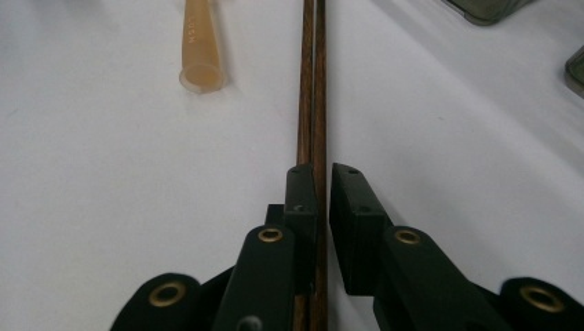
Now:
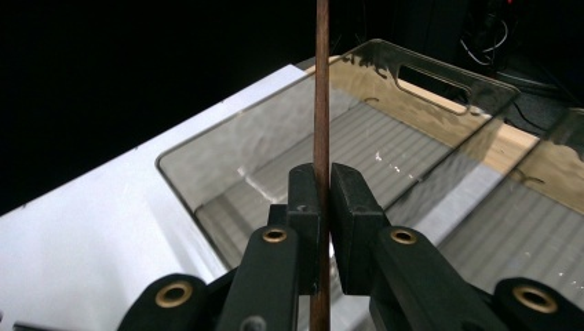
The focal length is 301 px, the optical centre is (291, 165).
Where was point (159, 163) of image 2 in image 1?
out of view
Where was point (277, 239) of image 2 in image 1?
on the gripper
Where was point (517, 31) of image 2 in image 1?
out of view
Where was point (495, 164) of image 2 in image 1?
out of view
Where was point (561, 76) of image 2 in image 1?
out of view
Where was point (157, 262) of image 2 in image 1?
out of view
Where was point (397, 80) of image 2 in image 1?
out of view
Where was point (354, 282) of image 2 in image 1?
on the gripper
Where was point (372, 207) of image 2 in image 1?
on the gripper
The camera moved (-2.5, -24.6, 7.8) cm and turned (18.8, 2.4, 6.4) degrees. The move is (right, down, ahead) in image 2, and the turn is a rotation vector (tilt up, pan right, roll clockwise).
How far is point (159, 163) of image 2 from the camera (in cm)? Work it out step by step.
Match in image 1: out of view, so can't triangulate
Depth by eye ≈ 23.4 cm
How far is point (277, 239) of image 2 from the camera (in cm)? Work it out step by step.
Match in image 1: it moves with the camera, so can't triangulate
Depth by eye ≈ 6.7 cm
